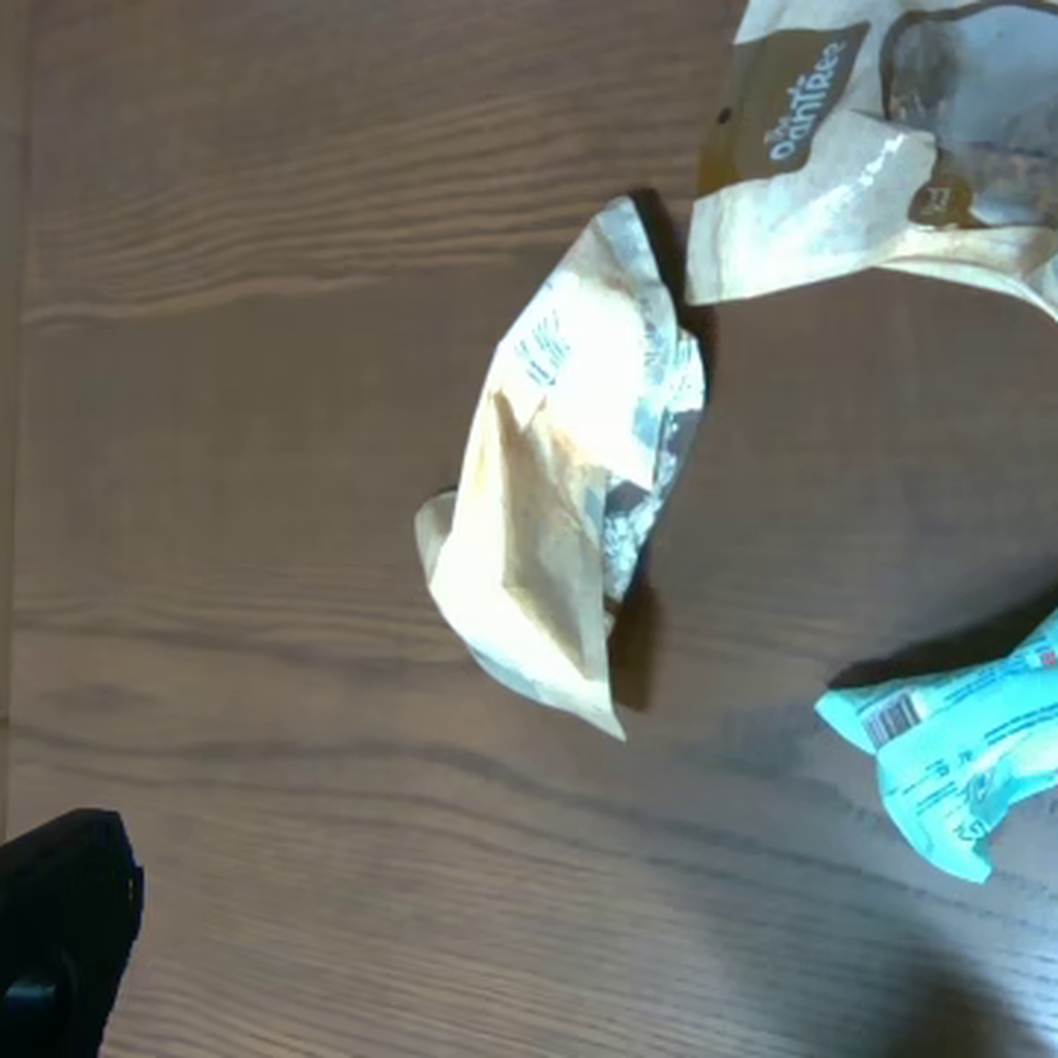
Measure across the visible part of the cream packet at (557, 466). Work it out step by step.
True size: about 20.7 cm
Edges: (504, 684), (623, 199)
Size in the image = sqrt((623 - 504)^2 + (684 - 199)^2) = 499 px
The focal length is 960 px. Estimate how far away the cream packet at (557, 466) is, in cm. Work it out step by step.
Distance from the camera = focal length * true size / size in the image = 960 * 20.7 / 499 = 39.8 cm
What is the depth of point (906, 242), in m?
0.35
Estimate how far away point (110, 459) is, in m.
0.57
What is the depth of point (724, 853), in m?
0.39
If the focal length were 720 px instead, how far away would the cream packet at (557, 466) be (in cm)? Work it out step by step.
Distance from the camera = focal length * true size / size in the image = 720 * 20.7 / 499 = 29.9 cm
